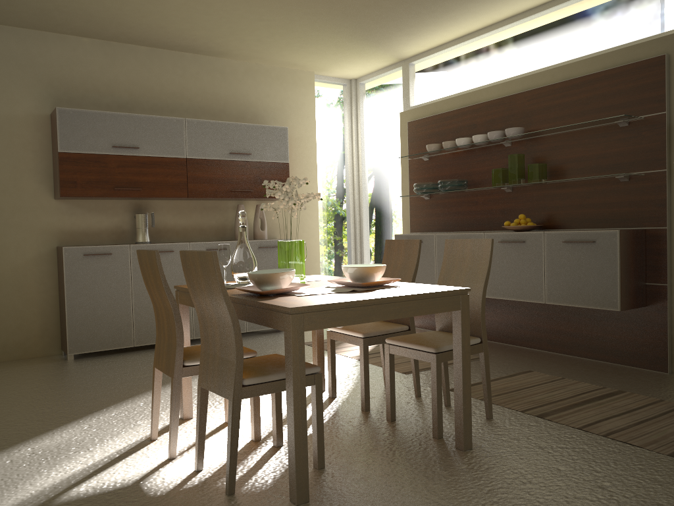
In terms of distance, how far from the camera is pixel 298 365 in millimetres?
2308

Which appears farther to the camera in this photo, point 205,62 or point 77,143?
point 205,62

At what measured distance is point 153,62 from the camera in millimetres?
5917

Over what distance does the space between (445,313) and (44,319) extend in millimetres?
3882

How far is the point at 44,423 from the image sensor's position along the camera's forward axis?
345cm

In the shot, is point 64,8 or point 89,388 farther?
point 64,8

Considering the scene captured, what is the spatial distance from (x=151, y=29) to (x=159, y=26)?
0.41ft

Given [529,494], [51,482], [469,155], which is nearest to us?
[529,494]

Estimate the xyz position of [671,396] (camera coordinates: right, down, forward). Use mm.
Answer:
(2078, 890, 3631)

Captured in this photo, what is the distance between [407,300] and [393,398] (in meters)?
0.92

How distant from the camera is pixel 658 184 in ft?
13.7

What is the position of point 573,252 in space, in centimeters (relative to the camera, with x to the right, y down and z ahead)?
(177, -1, 437)

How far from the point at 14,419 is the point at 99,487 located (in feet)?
4.50

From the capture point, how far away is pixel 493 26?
552cm

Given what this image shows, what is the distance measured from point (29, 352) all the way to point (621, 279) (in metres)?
5.01

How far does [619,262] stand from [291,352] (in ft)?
9.22

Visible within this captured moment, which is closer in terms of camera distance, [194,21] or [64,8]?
[64,8]

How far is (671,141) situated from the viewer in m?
4.12

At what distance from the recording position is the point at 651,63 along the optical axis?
13.7ft

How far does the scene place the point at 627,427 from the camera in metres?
3.08

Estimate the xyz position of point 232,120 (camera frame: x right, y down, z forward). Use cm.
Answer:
(-114, -145, 640)

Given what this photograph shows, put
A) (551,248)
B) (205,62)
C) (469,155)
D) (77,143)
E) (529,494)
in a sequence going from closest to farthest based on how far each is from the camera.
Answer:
(529,494) < (551,248) < (77,143) < (469,155) < (205,62)

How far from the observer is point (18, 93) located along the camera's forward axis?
207 inches
